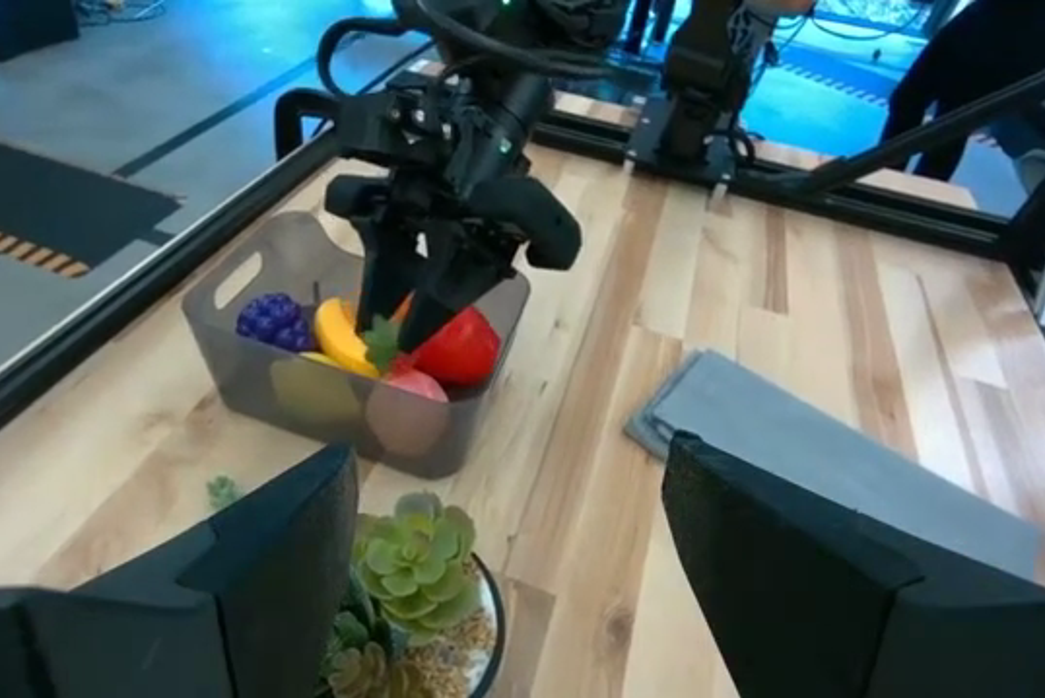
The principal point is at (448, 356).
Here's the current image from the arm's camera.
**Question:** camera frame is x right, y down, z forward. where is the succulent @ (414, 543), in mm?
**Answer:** [-16, 85, 285]

